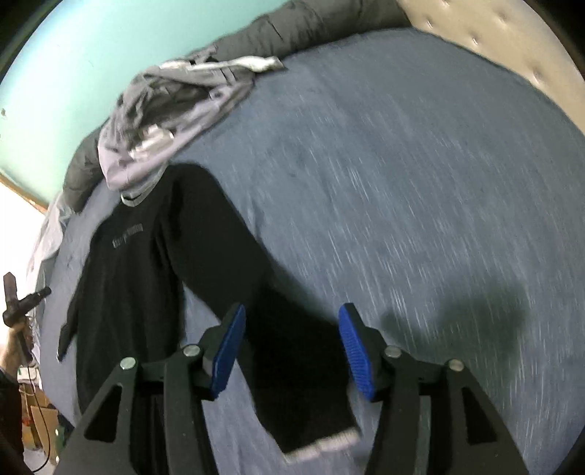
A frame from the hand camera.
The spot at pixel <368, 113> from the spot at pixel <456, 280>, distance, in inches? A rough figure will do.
It's about 10 inches.

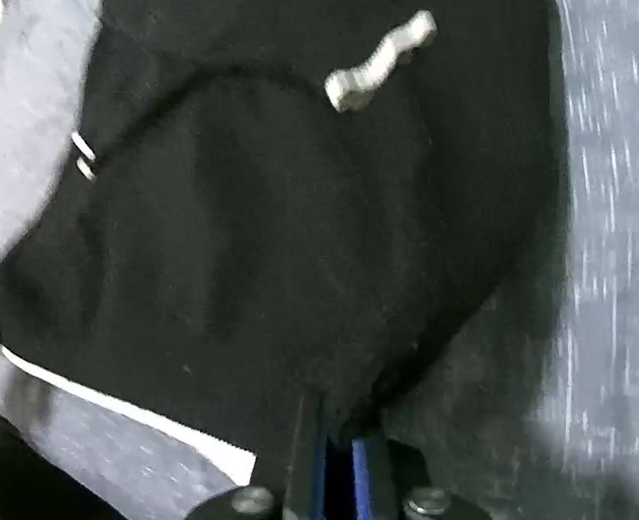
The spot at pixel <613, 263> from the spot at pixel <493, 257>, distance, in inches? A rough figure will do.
It's about 2 inches.

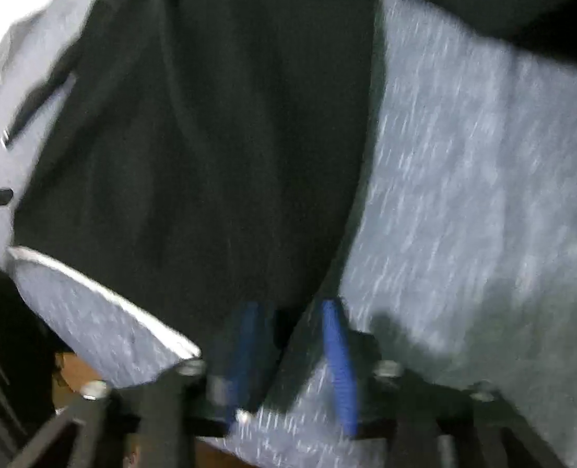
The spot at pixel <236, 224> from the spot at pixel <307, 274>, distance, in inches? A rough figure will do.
It's about 2 inches.

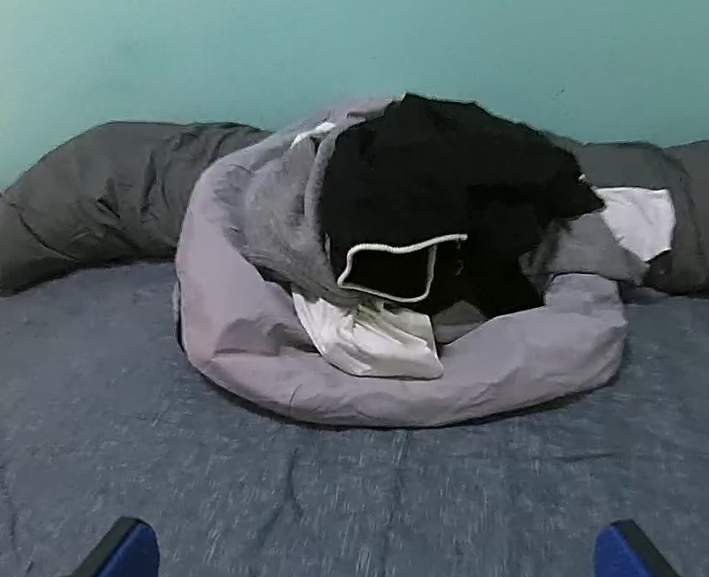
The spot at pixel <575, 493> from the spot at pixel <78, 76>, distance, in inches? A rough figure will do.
It's about 54 inches.

